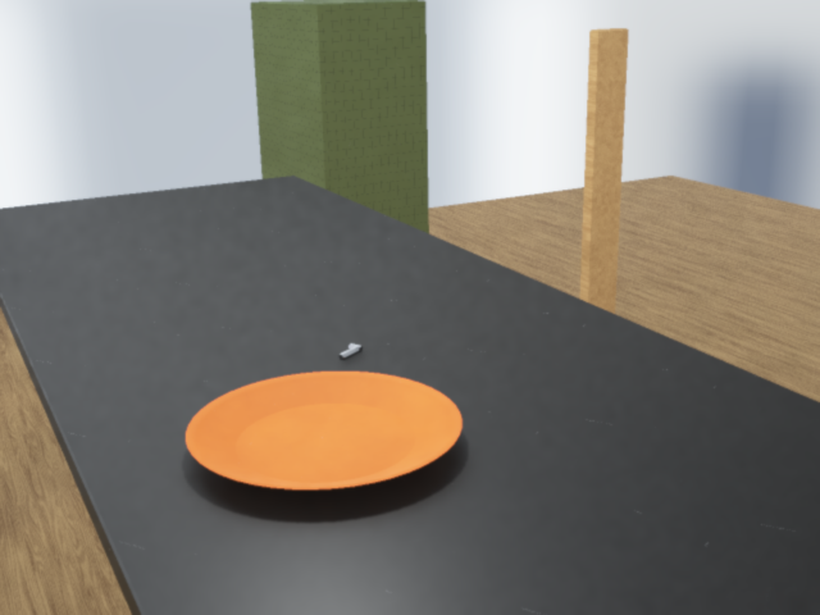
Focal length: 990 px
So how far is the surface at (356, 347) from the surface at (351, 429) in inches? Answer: 8.4
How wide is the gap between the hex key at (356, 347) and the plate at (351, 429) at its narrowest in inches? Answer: 3.4
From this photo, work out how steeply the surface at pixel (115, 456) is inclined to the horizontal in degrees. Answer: 0
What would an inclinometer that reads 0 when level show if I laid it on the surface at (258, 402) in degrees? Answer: 23
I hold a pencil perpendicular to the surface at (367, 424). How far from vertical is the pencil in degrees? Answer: 0
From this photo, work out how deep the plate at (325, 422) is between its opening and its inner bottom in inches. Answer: 0.7
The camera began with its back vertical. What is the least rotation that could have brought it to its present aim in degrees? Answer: 18
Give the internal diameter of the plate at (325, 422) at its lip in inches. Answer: 9.5
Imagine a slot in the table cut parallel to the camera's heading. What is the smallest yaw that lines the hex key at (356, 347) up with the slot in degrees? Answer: 34
